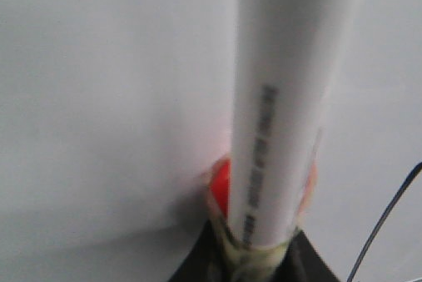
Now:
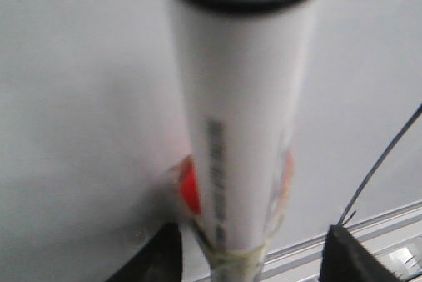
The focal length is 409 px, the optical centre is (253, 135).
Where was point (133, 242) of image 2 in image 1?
on the gripper
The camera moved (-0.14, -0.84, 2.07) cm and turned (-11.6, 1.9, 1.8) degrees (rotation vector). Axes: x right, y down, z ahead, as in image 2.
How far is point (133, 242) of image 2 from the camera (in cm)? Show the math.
Same point in image 1: it moves with the camera, so can't triangulate
Estimated depth ≈ 9.7 cm
